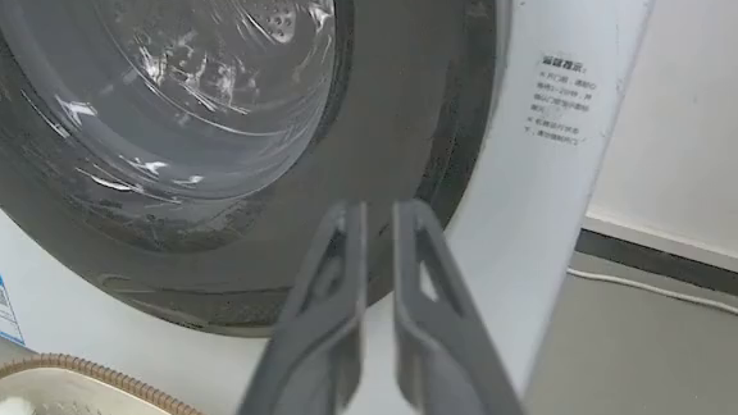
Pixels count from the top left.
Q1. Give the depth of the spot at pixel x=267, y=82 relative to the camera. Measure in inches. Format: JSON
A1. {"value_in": 17.6}

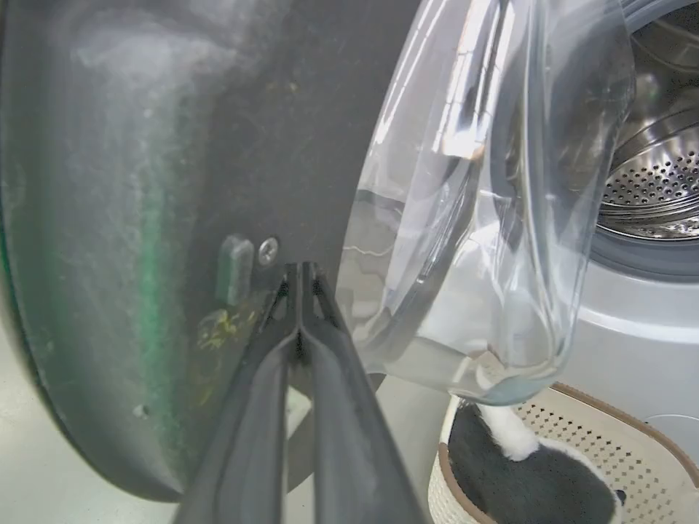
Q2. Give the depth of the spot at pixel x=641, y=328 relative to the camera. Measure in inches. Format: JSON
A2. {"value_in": 19.6}

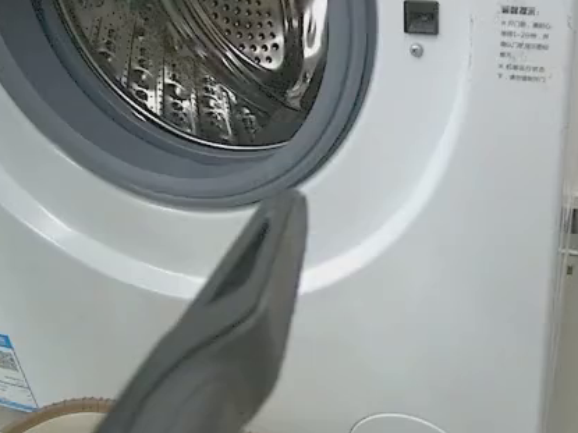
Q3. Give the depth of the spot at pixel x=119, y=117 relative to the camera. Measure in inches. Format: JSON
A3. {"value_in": 25.2}

